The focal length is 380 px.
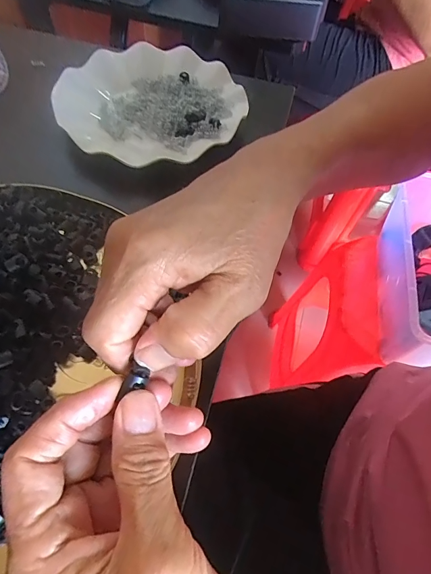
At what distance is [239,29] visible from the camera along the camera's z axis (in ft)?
1.63

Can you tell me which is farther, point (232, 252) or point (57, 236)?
point (57, 236)

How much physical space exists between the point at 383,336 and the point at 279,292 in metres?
0.58

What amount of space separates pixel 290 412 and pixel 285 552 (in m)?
0.14

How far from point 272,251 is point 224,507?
0.30 meters

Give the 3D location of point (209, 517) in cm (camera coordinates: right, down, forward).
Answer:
(-0.5, 21.7, 35.5)

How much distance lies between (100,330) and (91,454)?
0.06 m

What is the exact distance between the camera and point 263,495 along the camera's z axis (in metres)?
0.38

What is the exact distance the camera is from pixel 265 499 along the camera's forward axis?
1.231ft

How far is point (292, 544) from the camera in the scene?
0.34 m

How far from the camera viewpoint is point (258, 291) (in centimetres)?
16.5

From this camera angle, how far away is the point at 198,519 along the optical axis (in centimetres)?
35.3

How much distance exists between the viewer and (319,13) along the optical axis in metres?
0.48

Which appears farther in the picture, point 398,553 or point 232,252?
point 398,553

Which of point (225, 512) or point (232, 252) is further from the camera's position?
point (225, 512)

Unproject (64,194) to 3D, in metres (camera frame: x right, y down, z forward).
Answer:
(-0.128, -0.078, 0.320)

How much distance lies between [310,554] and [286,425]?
12.2cm

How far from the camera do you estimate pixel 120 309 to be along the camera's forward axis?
0.515 feet

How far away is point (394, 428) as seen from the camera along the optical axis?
29.4cm

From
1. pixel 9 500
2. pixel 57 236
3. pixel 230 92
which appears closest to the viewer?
pixel 9 500

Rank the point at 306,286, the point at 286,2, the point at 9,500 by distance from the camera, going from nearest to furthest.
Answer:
the point at 9,500 → the point at 286,2 → the point at 306,286

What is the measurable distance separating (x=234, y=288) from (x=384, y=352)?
1.609 feet

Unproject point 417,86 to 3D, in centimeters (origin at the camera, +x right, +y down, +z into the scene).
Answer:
(14.3, -14.1, 26.7)
